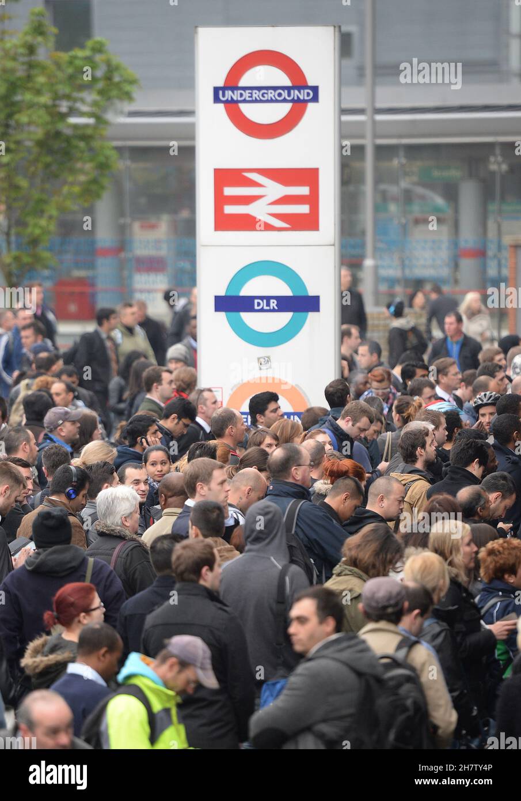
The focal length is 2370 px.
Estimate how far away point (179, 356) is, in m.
25.594
